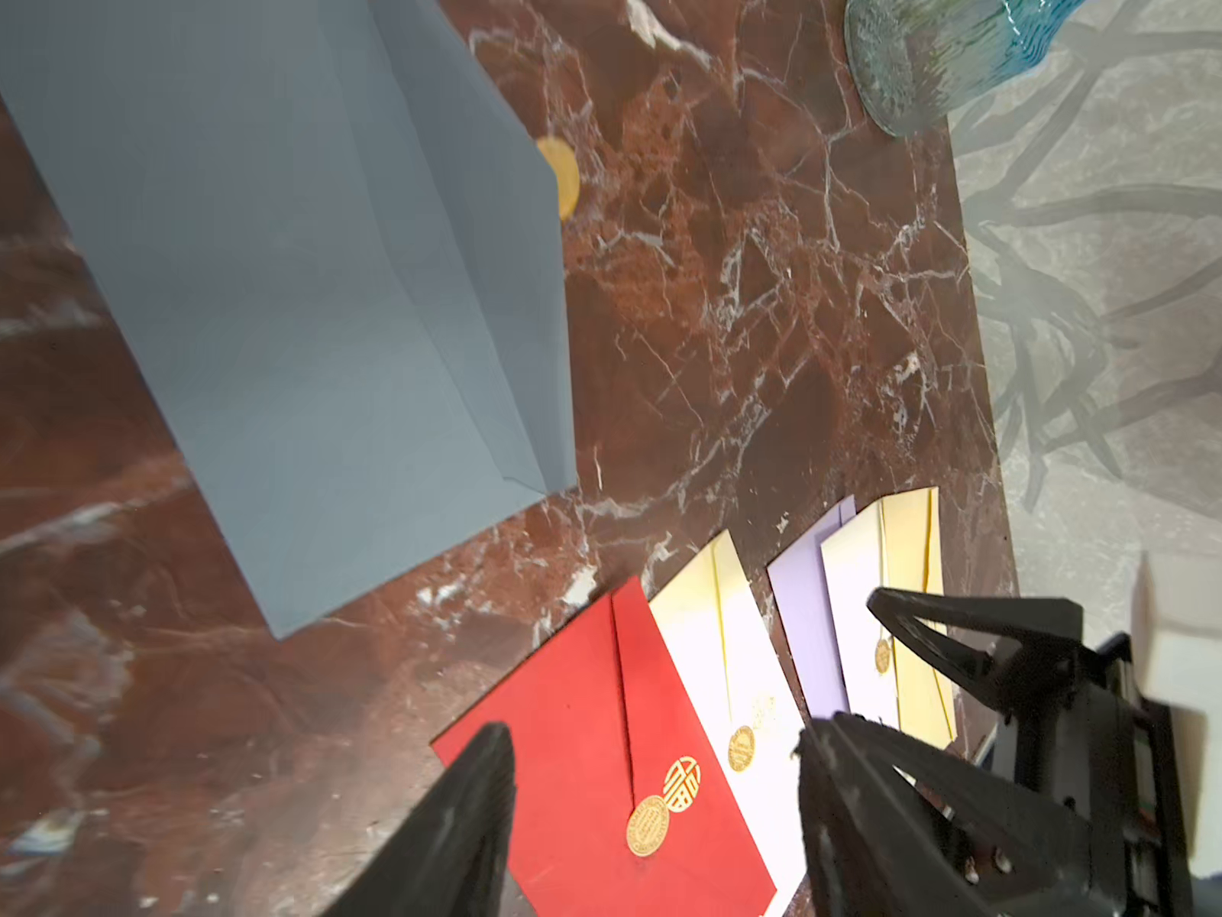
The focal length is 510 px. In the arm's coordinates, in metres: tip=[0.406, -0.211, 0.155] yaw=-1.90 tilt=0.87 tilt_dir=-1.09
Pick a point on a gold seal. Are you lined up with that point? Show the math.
Gold seal: at (647, 829)
Spot straight below the gripper: (430, 625)
Error right in the image ≈ 0.111 m
Error up in the image ≈ -0.109 m
Image right, in the arm's axes = (cos(yaw), sin(yaw)) = (cos(-1.90), sin(-1.90)) = (-0.323, -0.946)
Image up, in the arm's axes = (-sin(yaw), cos(yaw)) = (0.946, -0.323)
Move = error right * image right + error up * image up = 0.111 * (-0.323, -0.946) + (-0.109) * (0.946, -0.323) = (-0.139, -0.070) m
Goal = tip + move = (0.406, -0.211) + (-0.139, -0.070) = (0.267, -0.281) m
Distance to move = sqrt((-0.139)^2 + (-0.070)^2) = 0.156 m
Lined up (within 0.02 m)? 0.156 >= 0.02, so no
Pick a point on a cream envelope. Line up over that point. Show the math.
Cream envelope: at (881, 549)
Spot straight below the gripper: (430, 625)
Error right in the image ≈ 0.348 m
Error up in the image ≈ 0.017 m
Image right, in the arm's axes = (cos(yaw), sin(yaw)) = (cos(-1.90), sin(-1.90)) = (-0.323, -0.946)
Image up, in the arm's axes = (-sin(yaw), cos(yaw)) = (0.946, -0.323)
Move = error right * image right + error up * image up = 0.348 * (-0.323, -0.946) + 0.017 * (0.946, -0.323) = (-0.096, -0.335) m
Goal = tip + move = (0.406, -0.211) + (-0.096, -0.335) = (0.310, -0.546) m
Distance to move = sqrt((-0.096)^2 + (-0.335)^2) = 0.348 m
Lined up before moving (within 0.02 m)? 0.348 >= 0.02, so no
